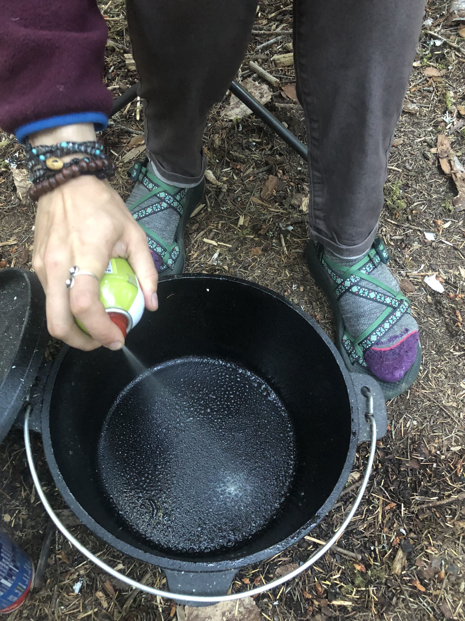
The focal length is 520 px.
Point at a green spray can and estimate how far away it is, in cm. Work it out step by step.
Pixel: (121, 295)
Edges: (117, 258), (124, 338)
Size in the image = sqrt((124 - 117)**2 + (338 - 258)**2) = 80 px
Actual size ~ 6.9 cm
Depth = focal length * actual size / size in the image = 520 * 6.9 / 80 = 44.9 cm
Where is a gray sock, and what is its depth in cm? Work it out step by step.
Pixel: (369, 308)
Edges: (325, 249), (396, 342)
Size in the image = sqrt((396 - 325)**2 + (342 - 249)**2) = 117 px
Actual size ~ 15.3 cm
Depth = focal length * actual size / size in the image = 520 * 15.3 / 117 = 68.0 cm
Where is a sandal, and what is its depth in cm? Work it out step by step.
Pixel: (379, 325)
Edges: (319, 243), (400, 394)
Size in the image = sqrt((400 - 319)**2 + (394 - 243)**2) = 171 px
Actual size ~ 22.5 cm
Depth = focal length * actual size / size in the image = 520 * 22.5 / 171 = 68.4 cm
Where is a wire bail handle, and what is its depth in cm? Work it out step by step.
Pixel: (207, 597)
Edges: (66, 535), (354, 513)
Size in the image = sqrt((354 - 66)**2 + (535 - 513)**2) = 289 px
Actual size ~ 26.7 cm
Depth = focal length * actual size / size in the image = 520 * 26.7 / 289 = 48.0 cm
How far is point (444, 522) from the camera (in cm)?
62.6
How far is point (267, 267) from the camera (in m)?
0.772
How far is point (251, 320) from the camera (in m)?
0.667
